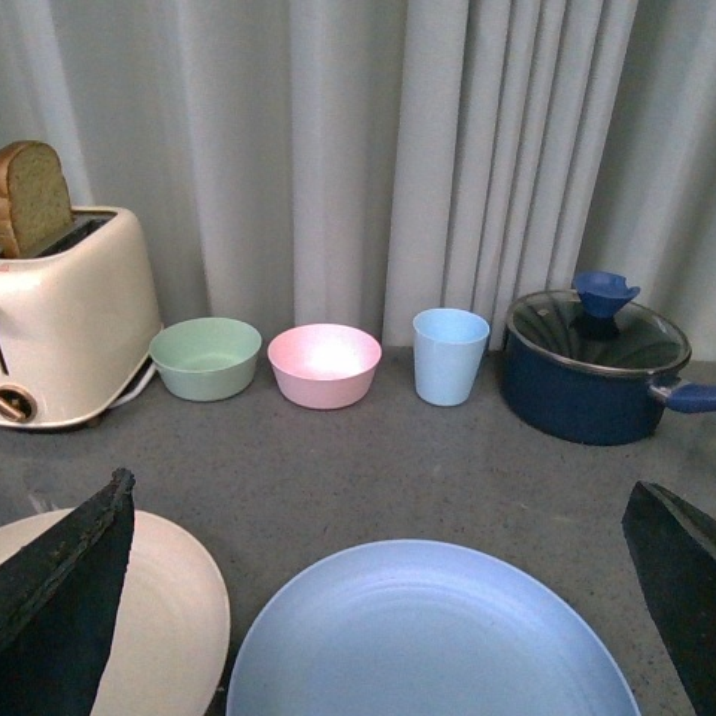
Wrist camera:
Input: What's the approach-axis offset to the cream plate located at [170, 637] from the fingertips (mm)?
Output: approximately 162 millimetres
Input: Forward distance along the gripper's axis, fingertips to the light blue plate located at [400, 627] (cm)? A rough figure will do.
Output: approximately 17 centimetres
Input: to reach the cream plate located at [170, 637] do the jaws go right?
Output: nope
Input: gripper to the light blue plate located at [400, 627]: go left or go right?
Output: right
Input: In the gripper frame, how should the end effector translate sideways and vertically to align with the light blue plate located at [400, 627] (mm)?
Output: 41 millimetres right; 274 millimetres down
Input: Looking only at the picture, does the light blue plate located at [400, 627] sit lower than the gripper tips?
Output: yep
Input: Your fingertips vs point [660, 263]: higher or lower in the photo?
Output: lower
